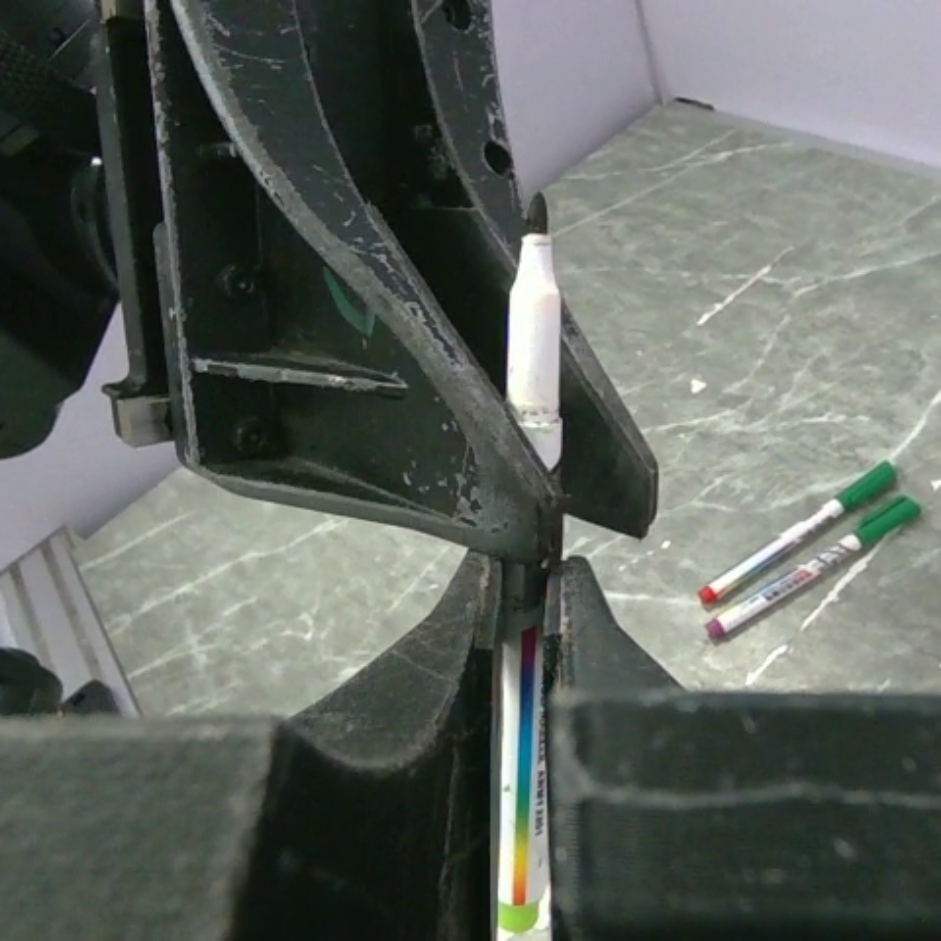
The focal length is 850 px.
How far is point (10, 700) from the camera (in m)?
0.443
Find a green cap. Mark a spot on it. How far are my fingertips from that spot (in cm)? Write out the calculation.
Where the fingertips would meet: at (539, 574), depth: about 14.9 cm
Green cap: at (900, 510), depth: about 48.7 cm
Forward = object depth - fingertip depth = 48.7 - 14.9 = 33.8 cm
Right of the fingertips: about 19.4 cm
Down from the fingertips: about 0.7 cm
Distance = sqrt(forward^2 + right^2 + down^2) = sqrt(33.8^2 + 19.4^2 + 0.7^2) = 39.0 cm
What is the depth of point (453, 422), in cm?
13.7
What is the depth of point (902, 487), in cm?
50.7
